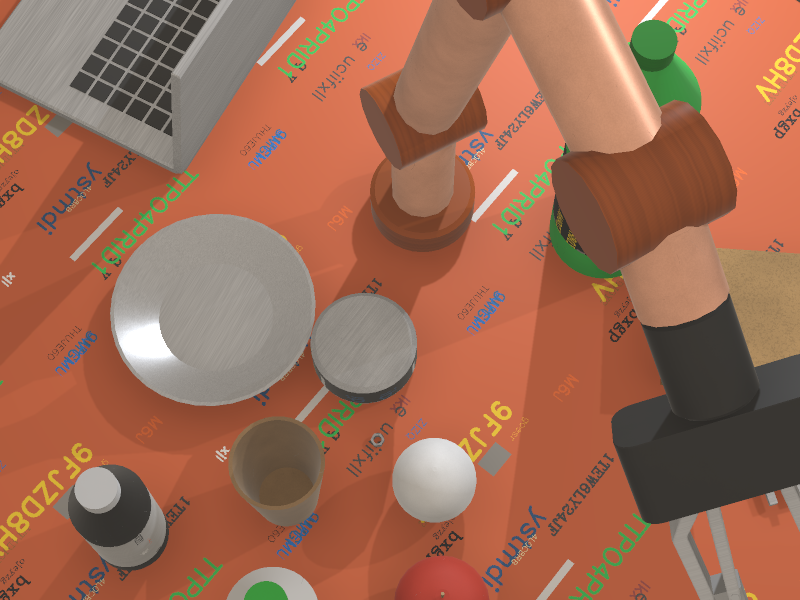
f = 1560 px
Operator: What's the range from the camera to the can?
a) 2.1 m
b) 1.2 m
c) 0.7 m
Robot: b
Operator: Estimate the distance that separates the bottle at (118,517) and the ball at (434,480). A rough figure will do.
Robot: 0.2 m
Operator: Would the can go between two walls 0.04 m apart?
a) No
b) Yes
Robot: a
